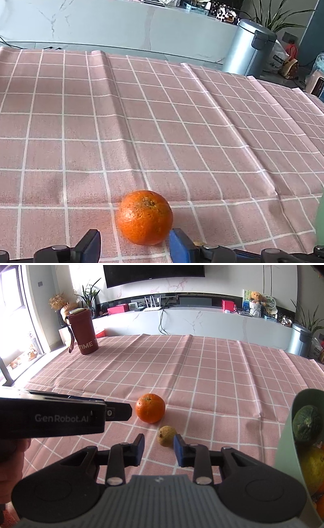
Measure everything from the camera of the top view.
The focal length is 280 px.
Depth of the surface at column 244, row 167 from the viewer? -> 0.34 m
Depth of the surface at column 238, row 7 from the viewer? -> 1.96 m
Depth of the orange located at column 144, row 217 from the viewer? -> 0.19 m
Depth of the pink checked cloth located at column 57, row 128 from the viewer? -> 0.29 m
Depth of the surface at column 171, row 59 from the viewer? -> 1.73 m
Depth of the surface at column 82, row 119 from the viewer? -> 0.32 m
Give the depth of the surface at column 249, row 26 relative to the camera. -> 1.51 m
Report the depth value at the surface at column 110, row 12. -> 1.50 m
